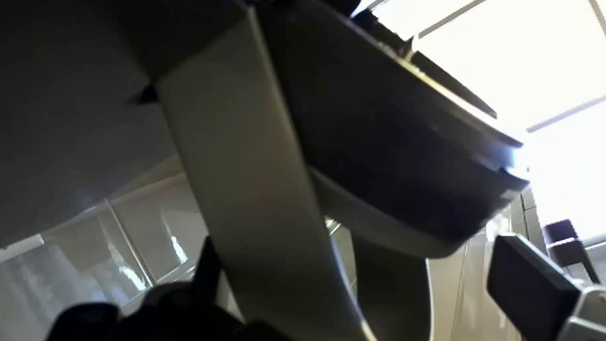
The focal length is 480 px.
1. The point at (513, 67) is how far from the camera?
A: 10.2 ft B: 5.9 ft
A: 10.2 ft
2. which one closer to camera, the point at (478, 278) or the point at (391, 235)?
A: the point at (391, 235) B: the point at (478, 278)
A: the point at (391, 235)
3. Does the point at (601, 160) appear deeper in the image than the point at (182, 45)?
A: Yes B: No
A: Yes
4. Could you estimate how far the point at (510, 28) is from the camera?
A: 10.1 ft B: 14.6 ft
A: 10.1 ft
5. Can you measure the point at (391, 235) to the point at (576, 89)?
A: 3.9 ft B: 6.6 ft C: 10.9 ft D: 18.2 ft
C: 10.9 ft
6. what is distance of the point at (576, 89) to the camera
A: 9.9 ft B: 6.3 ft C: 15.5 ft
A: 9.9 ft
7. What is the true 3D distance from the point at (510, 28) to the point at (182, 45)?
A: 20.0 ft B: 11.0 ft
B: 11.0 ft
